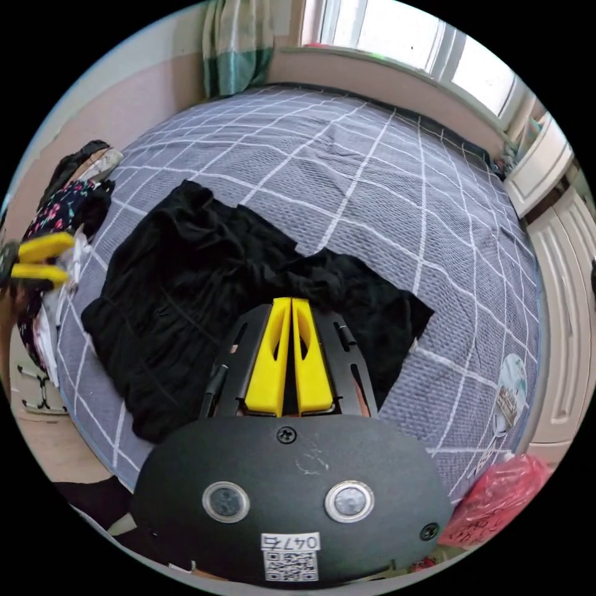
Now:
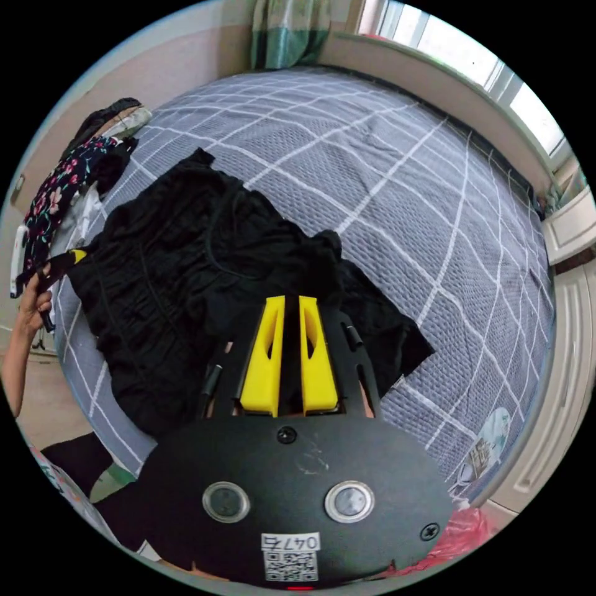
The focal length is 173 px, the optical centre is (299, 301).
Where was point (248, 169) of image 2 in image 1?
[235, 192]
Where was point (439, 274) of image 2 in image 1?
[419, 250]
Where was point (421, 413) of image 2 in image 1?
[441, 372]
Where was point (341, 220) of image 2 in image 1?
[329, 223]
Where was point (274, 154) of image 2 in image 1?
[255, 176]
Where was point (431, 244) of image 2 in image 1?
[407, 227]
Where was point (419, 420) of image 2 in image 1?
[442, 379]
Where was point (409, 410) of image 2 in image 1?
[430, 371]
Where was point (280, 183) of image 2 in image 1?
[268, 201]
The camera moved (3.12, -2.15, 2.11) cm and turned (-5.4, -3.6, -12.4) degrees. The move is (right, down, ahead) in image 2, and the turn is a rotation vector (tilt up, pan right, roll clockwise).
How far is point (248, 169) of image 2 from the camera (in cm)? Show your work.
In image 1: (235, 192)
Lens distortion: too large to triangulate
Estimated depth ≈ 22.4 cm
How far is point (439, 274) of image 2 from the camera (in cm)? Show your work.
In image 1: (419, 250)
Lens distortion: too large to triangulate
Estimated depth ≈ 20.2 cm
